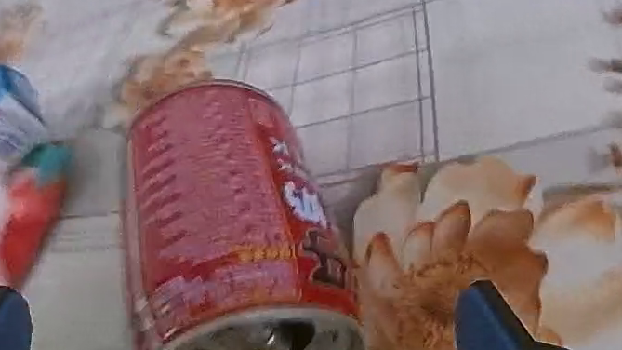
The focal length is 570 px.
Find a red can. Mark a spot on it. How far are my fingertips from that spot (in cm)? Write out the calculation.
Where the fingertips would meet: at (250, 300), depth ≈ 12.9 cm
Red can: at (242, 300), depth ≈ 12.8 cm
Ahead = object depth - fingertip depth = 12.8 - 12.9 = -0.1 cm
Right of the fingertips ≈ -0.2 cm
Down from the fingertips ≈ 0.0 cm
Total distance = √(ahead² + right² + down²) = √((-0.1)² + (-0.2)² + 0.0²) = 0.2 cm
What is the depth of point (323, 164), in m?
0.23
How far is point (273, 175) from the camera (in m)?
0.16
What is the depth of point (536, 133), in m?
0.18
